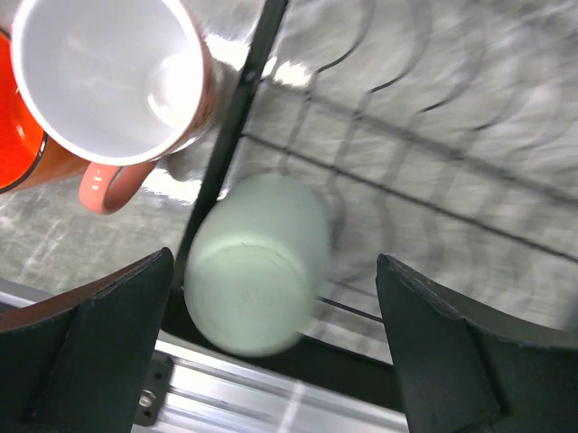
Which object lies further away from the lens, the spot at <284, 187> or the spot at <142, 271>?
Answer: the spot at <284, 187>
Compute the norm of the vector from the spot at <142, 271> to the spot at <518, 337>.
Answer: 107mm
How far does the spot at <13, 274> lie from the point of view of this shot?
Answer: 286mm
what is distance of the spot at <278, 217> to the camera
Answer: 155mm
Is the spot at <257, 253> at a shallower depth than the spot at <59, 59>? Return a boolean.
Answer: true
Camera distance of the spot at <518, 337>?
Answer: 64mm
